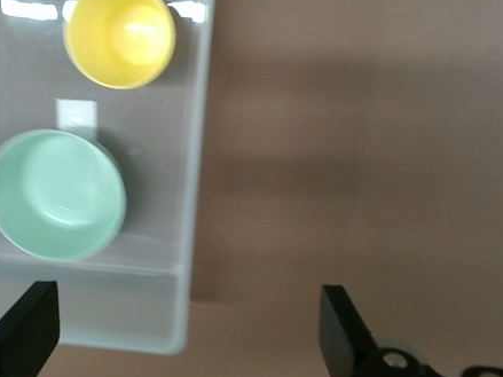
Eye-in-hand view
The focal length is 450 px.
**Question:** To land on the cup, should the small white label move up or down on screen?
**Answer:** down

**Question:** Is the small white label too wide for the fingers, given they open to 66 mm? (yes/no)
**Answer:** no

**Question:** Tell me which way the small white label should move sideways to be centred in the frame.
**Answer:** right

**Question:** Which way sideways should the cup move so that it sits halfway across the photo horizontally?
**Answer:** right

